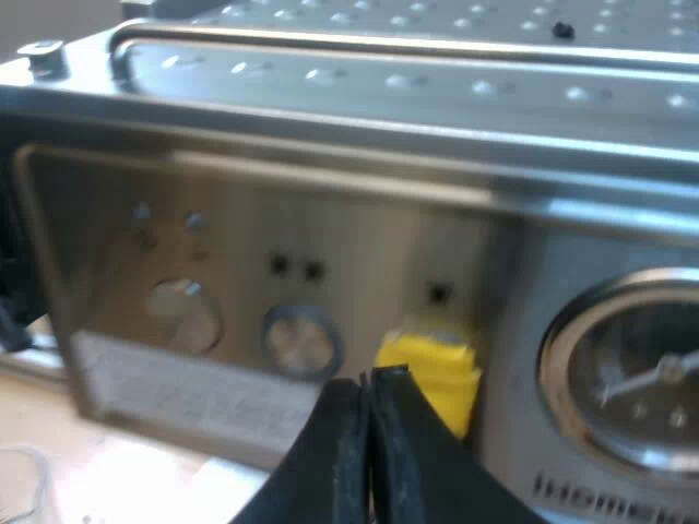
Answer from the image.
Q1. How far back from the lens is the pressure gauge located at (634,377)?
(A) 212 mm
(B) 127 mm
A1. (B) 127 mm

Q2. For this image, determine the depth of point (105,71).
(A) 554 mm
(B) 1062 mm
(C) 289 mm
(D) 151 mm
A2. (D) 151 mm

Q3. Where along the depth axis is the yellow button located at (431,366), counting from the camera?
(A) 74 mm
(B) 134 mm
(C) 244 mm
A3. (B) 134 mm

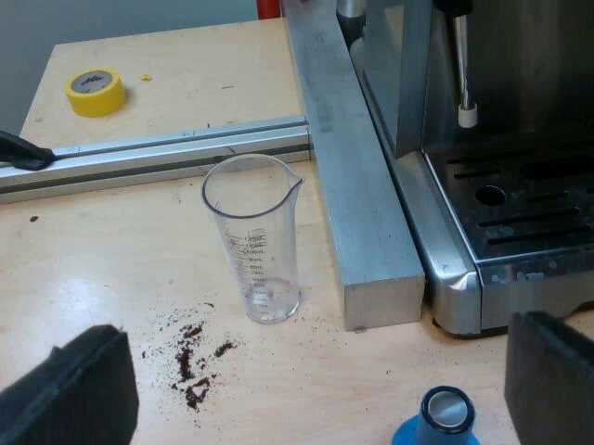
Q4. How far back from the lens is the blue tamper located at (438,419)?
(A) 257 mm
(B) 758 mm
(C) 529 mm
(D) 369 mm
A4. (A) 257 mm

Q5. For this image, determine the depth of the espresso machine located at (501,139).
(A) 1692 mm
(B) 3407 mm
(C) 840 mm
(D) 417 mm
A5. (D) 417 mm

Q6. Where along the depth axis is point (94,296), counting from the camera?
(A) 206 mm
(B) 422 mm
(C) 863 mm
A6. (B) 422 mm

